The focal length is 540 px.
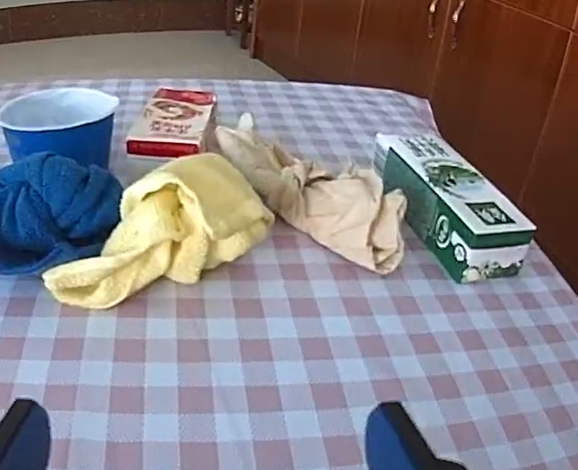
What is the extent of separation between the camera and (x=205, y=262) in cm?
26.8

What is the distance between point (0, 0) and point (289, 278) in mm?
2563

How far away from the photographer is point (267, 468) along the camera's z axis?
0.629ft

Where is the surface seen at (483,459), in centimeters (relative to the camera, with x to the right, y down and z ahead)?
(8.8, 9.5, 20.7)

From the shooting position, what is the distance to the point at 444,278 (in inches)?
12.37

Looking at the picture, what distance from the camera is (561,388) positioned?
249 millimetres

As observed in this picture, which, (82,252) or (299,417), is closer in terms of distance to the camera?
(299,417)

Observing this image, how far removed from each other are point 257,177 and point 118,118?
0.615 ft

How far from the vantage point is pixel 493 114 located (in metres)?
1.182

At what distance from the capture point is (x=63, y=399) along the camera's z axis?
0.661 ft

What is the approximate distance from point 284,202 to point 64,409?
178 mm

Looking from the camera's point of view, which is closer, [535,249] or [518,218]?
[518,218]

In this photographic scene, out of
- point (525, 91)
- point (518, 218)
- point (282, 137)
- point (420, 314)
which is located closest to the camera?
point (420, 314)

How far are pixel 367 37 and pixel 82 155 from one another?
141.2 cm

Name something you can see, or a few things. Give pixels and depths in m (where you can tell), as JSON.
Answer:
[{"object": "blue cloth", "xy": [34, 215], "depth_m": 0.259}, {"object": "blue cup", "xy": [55, 119]}, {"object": "red carton", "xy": [171, 119], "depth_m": 0.374}, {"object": "checked tablecloth", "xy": [218, 373], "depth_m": 0.228}]

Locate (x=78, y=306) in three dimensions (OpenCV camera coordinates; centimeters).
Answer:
(-10.4, 3.6, 24.9)

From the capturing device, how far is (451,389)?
0.788ft

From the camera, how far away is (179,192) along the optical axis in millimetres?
246
